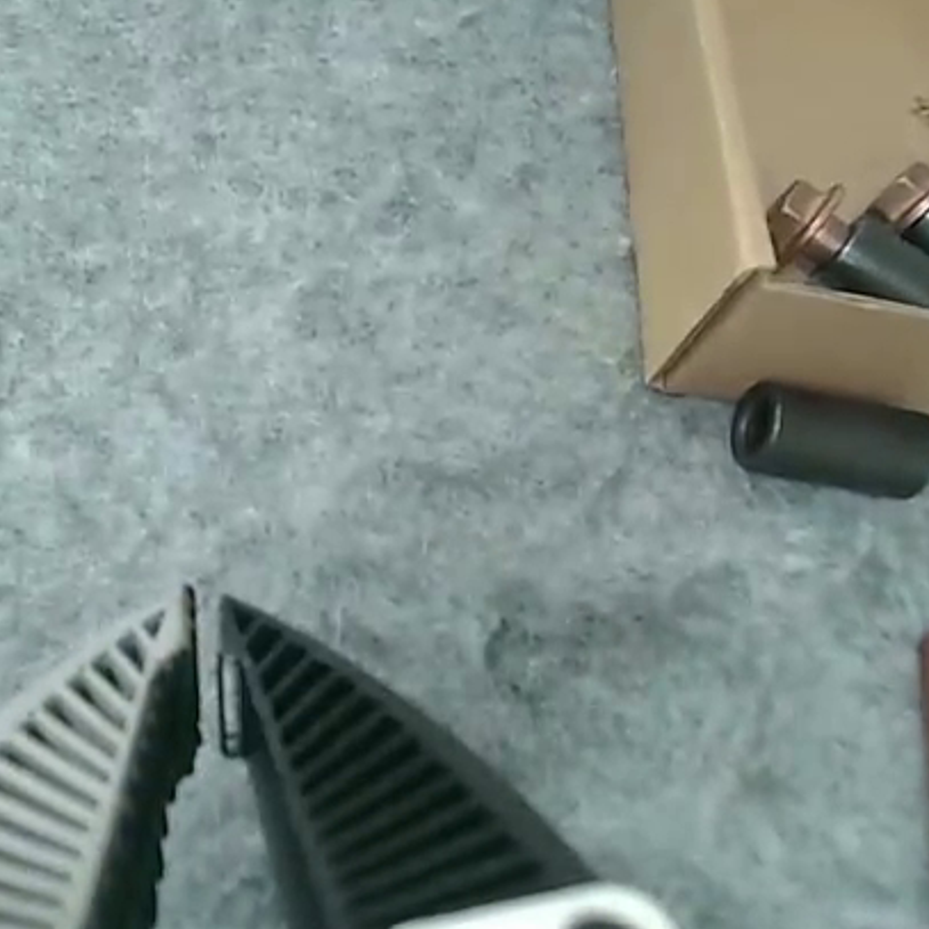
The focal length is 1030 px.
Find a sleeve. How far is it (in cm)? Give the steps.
Position in the image: (834, 443)
Edge pixels: (826, 485), (843, 395)
Size in pixels = √((843 − 826)² + (485 − 395)²) = 92 px
Real size ≈ 1.7 cm
Depth = focal length × real size ÷ size in pixels = 1030 × 1.7 ÷ 92 = 19.0 cm
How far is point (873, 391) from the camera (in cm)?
19.7
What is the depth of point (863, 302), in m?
0.177
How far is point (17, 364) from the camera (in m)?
0.192
